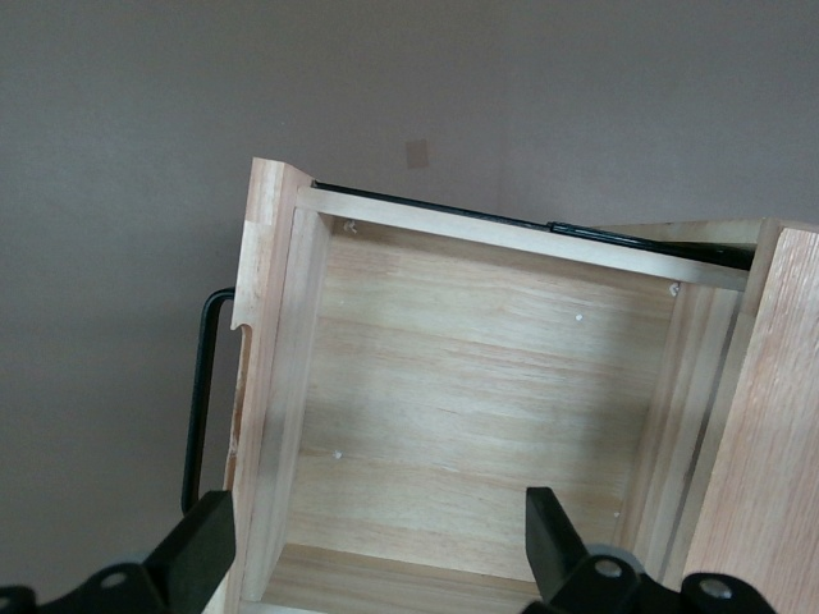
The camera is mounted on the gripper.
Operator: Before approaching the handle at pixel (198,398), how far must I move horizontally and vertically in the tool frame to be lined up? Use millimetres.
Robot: 127 millimetres to the left, 29 millimetres down.
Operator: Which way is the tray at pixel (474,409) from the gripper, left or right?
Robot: Right.
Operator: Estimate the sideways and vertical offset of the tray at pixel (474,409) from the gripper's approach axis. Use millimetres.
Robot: 60 millimetres to the right, 57 millimetres down.
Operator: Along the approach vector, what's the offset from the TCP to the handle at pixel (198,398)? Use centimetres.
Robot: 15.8 centimetres.
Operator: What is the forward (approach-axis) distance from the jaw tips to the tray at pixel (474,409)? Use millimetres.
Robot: 211 millimetres.
